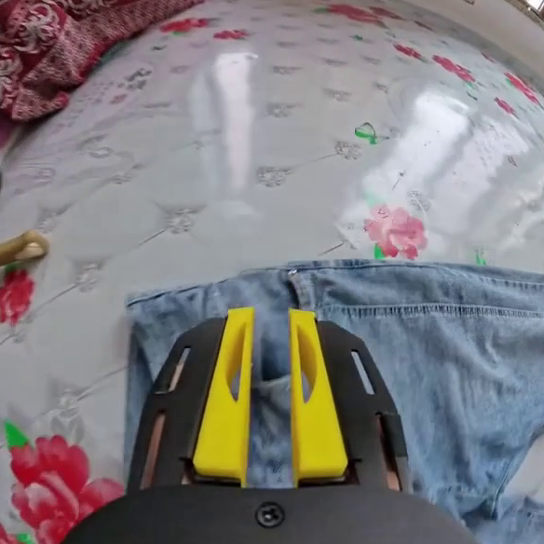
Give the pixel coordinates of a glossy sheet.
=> <273, 127>
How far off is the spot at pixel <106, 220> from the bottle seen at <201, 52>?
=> No bottle in view.
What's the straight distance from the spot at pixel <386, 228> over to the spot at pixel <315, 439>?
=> Approx. 24.2cm.
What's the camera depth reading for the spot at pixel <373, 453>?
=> Approx. 5.6cm.
